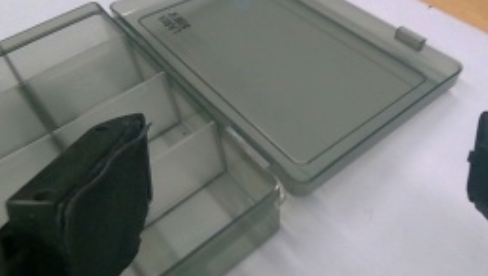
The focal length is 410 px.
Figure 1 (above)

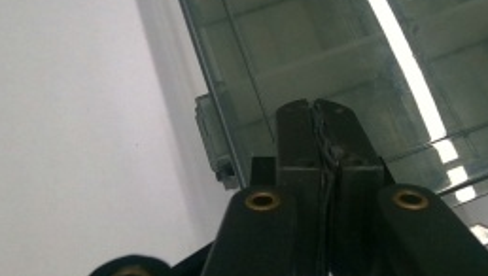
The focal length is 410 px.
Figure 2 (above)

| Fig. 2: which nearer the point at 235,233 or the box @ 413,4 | The point at 235,233. |
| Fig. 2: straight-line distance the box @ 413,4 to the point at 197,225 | 12.6 centimetres. |
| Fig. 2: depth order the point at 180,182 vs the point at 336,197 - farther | The point at 180,182. |
